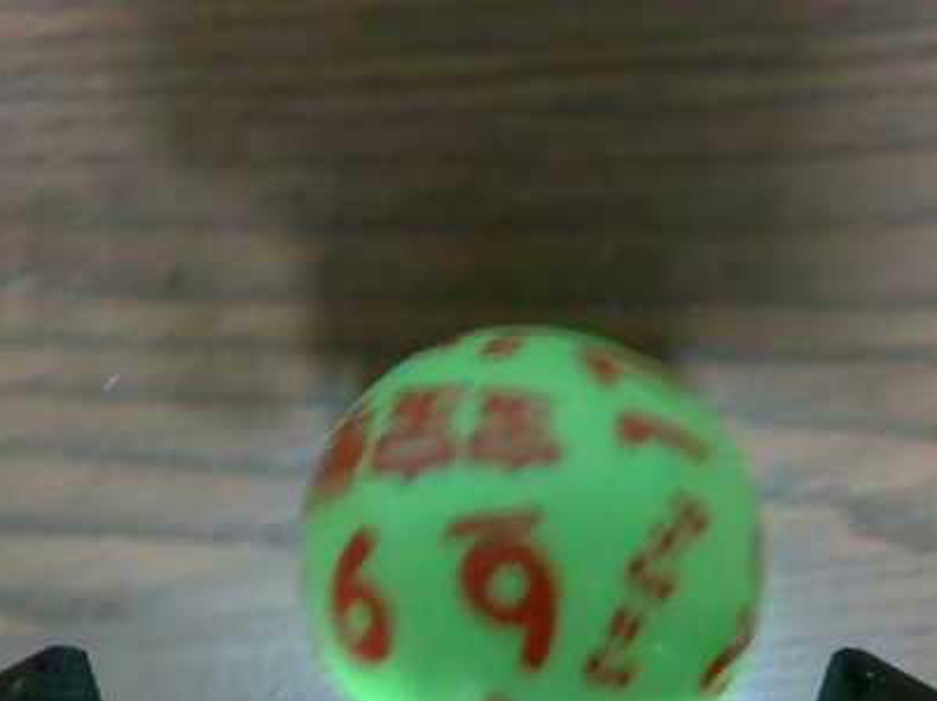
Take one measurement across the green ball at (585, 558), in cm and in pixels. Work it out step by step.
True size ≈ 5.7 cm
Opposite edges: (307, 558), (758, 558)
Apparent size = 758 - 307 = 451 px
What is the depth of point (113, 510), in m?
0.154
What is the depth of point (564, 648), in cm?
8.4
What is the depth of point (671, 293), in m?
0.138
